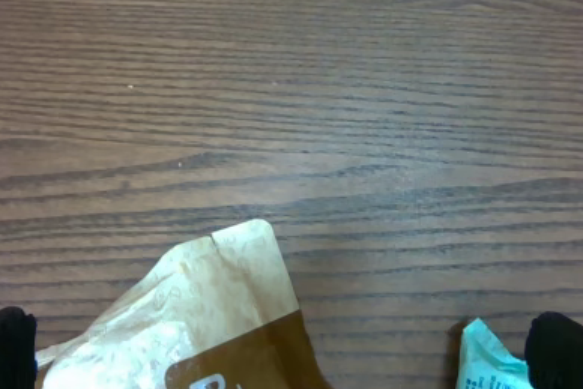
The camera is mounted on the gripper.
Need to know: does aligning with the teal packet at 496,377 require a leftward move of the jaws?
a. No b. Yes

a. No

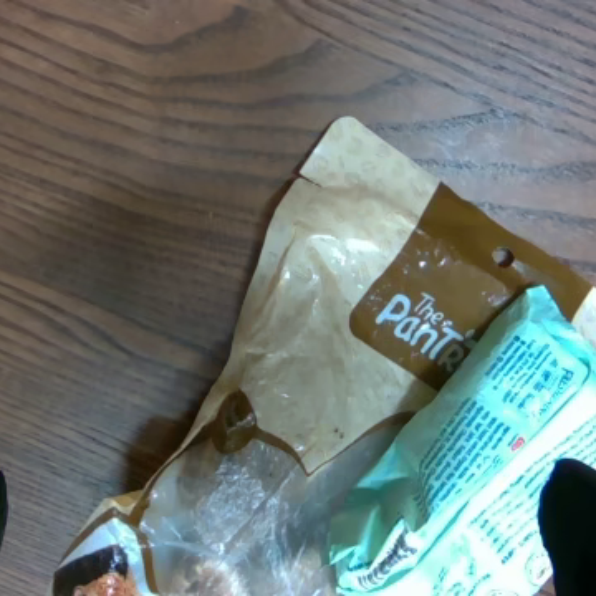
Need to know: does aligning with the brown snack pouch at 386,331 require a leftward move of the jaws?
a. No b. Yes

a. No

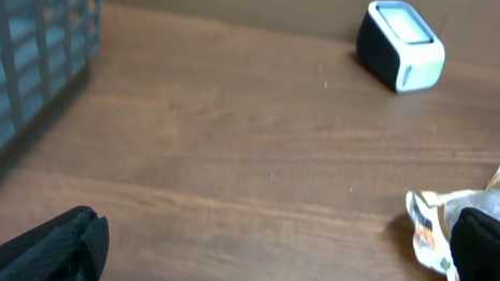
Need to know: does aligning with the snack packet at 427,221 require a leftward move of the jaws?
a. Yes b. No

b. No

